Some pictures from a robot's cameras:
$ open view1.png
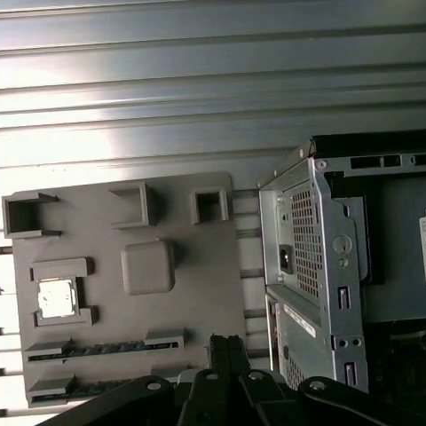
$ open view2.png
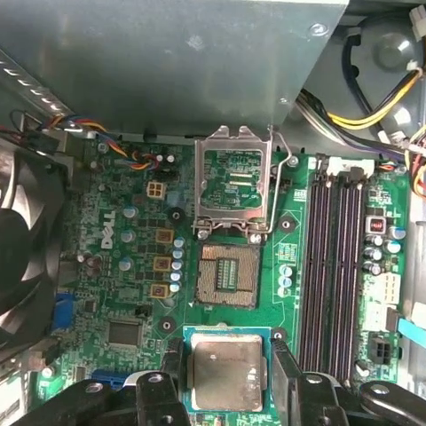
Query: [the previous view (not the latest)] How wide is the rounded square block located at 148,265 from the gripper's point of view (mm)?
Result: About 30 mm.
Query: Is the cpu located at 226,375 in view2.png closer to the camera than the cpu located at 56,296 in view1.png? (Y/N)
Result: Y.
